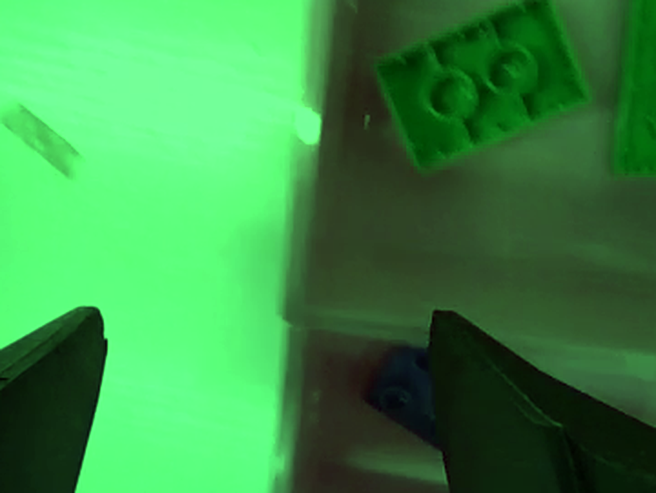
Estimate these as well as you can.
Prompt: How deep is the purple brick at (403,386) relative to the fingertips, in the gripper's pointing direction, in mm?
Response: 22

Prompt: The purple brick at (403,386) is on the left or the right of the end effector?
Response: right

